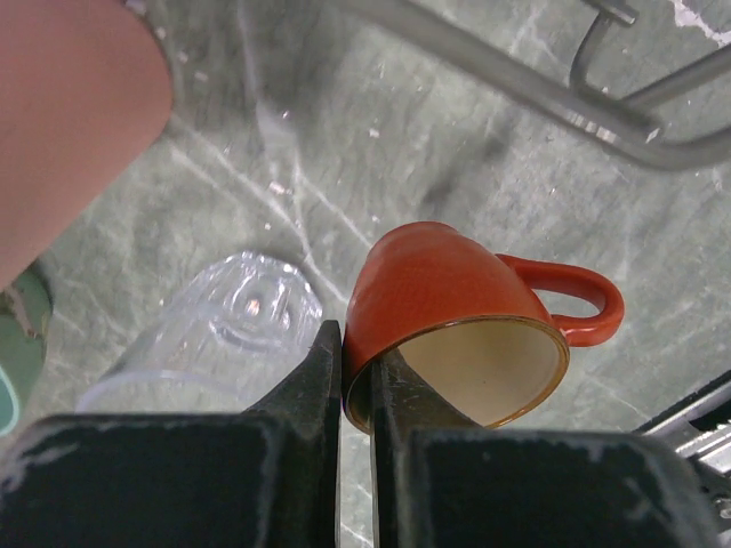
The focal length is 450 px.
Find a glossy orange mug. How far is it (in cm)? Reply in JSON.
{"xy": [458, 307], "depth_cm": 10.5}
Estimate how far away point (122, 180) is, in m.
0.200
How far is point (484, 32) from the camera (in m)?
0.158
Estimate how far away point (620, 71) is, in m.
0.162
